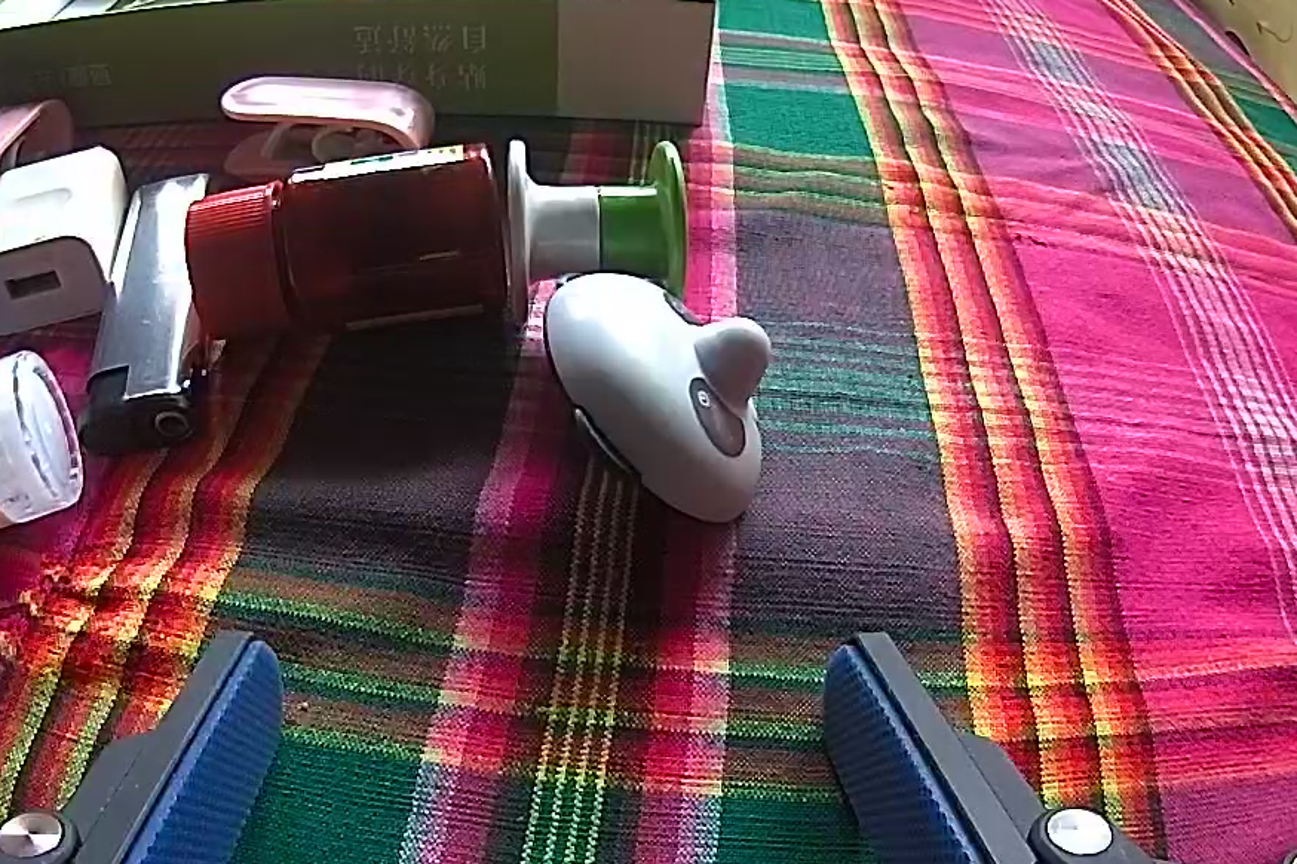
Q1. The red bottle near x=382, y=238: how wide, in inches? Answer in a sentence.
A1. The physical width of the red bottle near x=382, y=238 comes out to 1.1 in.

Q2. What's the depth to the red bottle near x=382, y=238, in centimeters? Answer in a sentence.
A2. The distance from the camera to the red bottle near x=382, y=238 is 15.1 cm.

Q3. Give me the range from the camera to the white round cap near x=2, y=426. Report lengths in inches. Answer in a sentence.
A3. From the viewpoint of this photo, the white round cap near x=2, y=426 is 4.9 in away.

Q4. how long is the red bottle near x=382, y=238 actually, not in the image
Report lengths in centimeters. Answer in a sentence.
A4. At full length, the red bottle near x=382, y=238 measures close to 5.5 cm.

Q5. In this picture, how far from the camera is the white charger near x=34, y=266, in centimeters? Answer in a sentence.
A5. From where the picture was taken, the white charger near x=34, y=266 is about 16.4 cm away.

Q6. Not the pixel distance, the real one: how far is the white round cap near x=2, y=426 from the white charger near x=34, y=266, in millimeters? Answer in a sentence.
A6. As the crow flies, the white round cap near x=2, y=426 to the white charger near x=34, y=266 is 55 mm.

